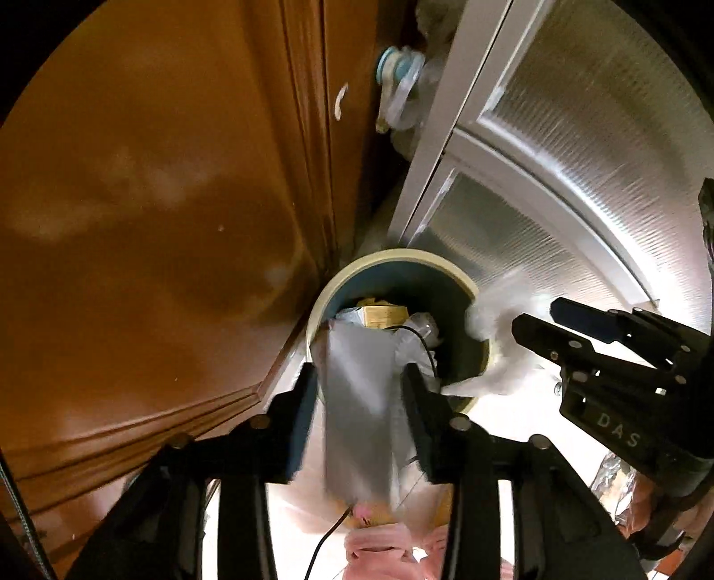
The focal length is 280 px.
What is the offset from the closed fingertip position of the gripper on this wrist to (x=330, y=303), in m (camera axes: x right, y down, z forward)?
(-0.031, -0.034, 0.199)

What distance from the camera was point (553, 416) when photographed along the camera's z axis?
54.1 centimetres

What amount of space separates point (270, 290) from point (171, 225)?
0.15m

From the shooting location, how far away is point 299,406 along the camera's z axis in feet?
0.29

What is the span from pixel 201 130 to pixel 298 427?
4.42 inches

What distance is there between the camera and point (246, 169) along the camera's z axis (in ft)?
0.39

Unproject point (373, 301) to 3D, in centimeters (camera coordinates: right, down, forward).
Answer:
(2.6, -0.1, 42.2)

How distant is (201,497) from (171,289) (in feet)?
0.32

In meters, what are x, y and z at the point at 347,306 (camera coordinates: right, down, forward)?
(-0.012, 0.006, 0.413)

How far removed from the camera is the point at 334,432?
11.2 cm

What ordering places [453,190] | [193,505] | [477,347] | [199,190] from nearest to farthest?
[193,505], [199,190], [453,190], [477,347]

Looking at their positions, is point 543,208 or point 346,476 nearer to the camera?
point 346,476

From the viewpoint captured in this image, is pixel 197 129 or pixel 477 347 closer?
pixel 197 129

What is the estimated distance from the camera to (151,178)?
0.226 ft

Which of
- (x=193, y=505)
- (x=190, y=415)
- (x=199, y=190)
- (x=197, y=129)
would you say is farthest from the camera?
(x=190, y=415)

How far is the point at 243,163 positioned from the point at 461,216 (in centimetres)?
24.7

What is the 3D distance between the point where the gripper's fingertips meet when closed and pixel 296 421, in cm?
5.3

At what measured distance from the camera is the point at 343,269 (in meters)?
0.33

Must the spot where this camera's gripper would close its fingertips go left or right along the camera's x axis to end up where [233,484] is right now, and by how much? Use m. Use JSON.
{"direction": "left", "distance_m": 0.029}

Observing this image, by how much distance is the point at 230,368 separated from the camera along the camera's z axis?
237 millimetres

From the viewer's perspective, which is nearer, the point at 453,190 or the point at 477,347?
the point at 453,190

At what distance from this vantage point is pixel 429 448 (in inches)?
2.77

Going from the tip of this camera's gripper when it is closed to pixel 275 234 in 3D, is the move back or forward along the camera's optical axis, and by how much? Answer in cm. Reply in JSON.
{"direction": "forward", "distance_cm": 6.2}

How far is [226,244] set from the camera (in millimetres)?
142

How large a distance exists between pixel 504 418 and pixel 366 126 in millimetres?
636

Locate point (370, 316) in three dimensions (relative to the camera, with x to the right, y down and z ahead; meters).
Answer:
(0.021, 0.022, 0.407)

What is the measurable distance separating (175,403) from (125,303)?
10.8 centimetres
